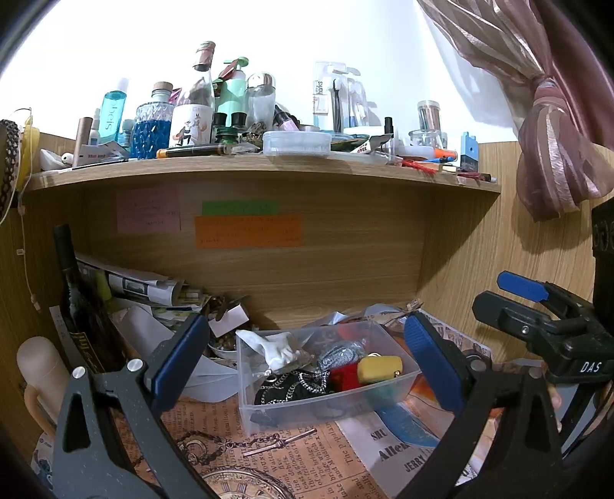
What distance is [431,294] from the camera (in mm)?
521

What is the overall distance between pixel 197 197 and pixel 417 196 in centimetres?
48.6

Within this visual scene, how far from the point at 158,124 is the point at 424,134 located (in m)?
0.432

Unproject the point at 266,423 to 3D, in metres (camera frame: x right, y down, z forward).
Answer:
(-0.050, 0.221, 0.232)

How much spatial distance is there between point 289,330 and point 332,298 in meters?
0.166

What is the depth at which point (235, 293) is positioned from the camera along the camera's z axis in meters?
0.463

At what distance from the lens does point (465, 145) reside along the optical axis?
0.337m

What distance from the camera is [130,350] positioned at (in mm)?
243

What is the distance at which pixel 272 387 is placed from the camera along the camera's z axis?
11.60 inches

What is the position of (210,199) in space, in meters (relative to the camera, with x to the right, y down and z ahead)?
(-0.179, -0.091, 0.408)

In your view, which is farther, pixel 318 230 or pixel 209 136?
pixel 318 230

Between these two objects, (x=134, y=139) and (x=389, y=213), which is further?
(x=389, y=213)

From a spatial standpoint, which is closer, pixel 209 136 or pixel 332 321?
pixel 209 136

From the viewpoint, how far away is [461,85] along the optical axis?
376 millimetres

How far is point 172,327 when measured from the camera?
31.9 cm

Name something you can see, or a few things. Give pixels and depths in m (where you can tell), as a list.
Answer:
- flat clear box [297, 142]
- blue-liquid bottle [147, 130]: 0.206 m
- wooden shelf [265, 169]: 0.217 m

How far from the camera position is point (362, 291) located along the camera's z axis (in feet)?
1.766

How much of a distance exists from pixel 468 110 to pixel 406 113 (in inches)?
6.34
